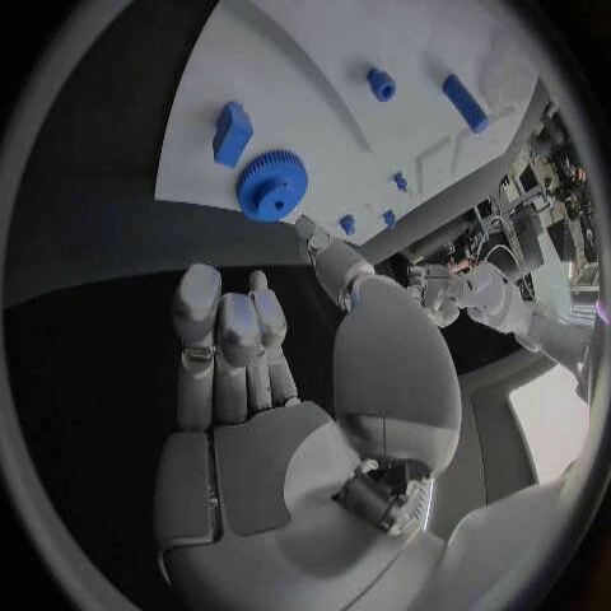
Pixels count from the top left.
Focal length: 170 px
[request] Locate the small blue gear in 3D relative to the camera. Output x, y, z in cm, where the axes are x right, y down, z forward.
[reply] (-1.9, -7.1, 11.3)
